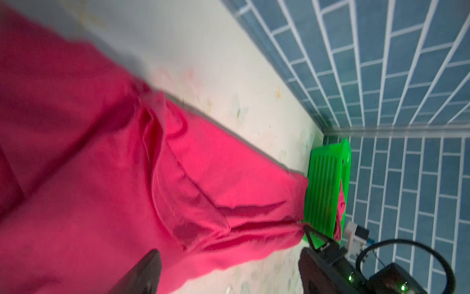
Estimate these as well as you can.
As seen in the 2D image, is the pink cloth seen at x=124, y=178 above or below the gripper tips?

above

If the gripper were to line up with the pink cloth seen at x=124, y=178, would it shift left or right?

left

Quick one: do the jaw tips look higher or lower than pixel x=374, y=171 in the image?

lower

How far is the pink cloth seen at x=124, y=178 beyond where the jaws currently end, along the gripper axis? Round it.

2 in

